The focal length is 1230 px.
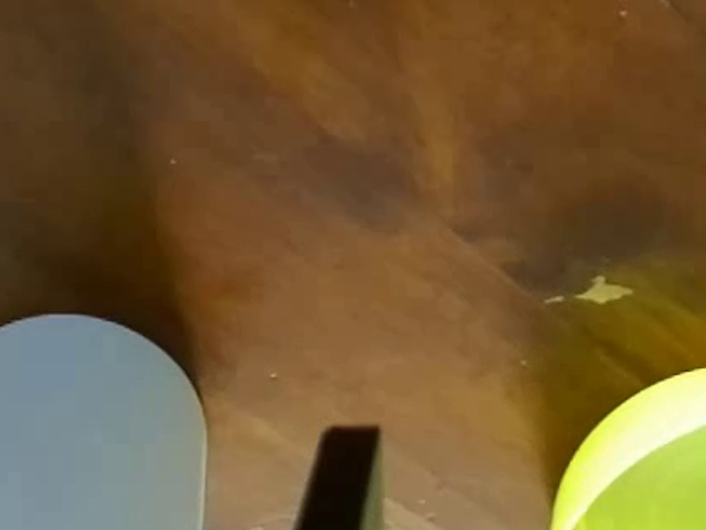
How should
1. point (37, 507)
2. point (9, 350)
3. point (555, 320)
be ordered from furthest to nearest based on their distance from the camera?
point (555, 320), point (9, 350), point (37, 507)

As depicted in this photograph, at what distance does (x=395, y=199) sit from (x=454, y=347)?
0.046 m

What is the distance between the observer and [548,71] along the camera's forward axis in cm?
31.1

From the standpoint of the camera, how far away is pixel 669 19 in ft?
1.003

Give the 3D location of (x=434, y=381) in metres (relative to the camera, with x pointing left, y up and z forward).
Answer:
(-0.023, -0.032, 0.342)

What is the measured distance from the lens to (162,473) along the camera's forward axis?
287 millimetres

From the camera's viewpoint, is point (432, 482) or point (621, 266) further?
point (432, 482)

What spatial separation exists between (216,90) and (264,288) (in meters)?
0.054

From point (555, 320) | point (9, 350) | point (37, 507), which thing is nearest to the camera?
point (37, 507)

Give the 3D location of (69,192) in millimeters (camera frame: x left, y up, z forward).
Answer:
(70, 18, 320)

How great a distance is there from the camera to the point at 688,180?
322 mm

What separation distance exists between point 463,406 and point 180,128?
0.354 feet

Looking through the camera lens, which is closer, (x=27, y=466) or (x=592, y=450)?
(x=27, y=466)

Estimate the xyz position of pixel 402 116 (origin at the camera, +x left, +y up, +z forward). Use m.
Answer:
(-0.013, 0.037, 0.315)

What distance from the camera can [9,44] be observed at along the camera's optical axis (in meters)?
0.307

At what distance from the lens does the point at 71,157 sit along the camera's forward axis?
31.7cm

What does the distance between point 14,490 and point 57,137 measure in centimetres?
10.3

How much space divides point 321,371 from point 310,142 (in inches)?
2.54

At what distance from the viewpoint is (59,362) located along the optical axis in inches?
11.99

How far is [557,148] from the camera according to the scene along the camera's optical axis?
0.318 meters

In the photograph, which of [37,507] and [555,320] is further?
[555,320]

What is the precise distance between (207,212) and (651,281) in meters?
0.120

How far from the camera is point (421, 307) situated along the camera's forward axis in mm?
334
